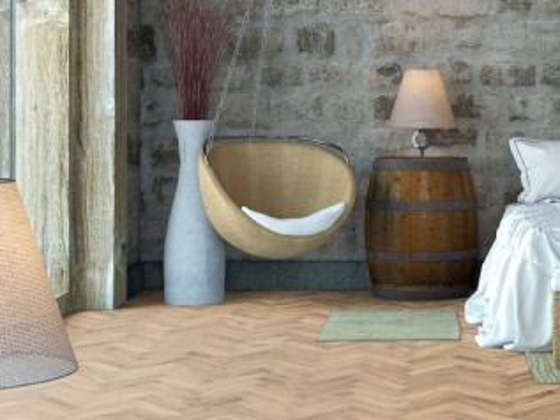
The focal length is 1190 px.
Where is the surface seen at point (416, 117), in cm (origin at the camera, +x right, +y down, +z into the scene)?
(73, -50, 639)

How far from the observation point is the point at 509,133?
6.86 metres

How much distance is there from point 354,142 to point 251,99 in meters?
0.64

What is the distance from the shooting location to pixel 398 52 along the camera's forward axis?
689cm

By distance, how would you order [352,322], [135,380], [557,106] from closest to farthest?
[135,380]
[352,322]
[557,106]

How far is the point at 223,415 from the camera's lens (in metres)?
3.77

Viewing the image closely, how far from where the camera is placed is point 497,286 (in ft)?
16.6

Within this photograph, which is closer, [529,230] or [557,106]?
[529,230]

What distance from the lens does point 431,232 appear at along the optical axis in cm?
627

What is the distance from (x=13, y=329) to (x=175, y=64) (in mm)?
4869

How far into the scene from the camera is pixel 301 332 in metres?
5.37

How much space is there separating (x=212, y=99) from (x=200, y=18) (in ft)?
1.86

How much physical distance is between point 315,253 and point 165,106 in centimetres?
121

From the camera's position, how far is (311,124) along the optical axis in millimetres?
6945

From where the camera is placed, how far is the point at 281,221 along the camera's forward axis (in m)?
6.00

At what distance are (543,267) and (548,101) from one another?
7.50 feet

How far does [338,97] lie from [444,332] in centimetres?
208

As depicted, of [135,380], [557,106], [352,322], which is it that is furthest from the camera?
[557,106]

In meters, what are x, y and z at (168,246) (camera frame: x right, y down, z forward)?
(-0.57, 0.19, 6.28)

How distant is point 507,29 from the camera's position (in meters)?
6.84

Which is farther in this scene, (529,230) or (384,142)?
(384,142)

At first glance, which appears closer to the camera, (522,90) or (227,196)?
(227,196)

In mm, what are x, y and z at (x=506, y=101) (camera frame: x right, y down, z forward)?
(1311, -632, 6852)
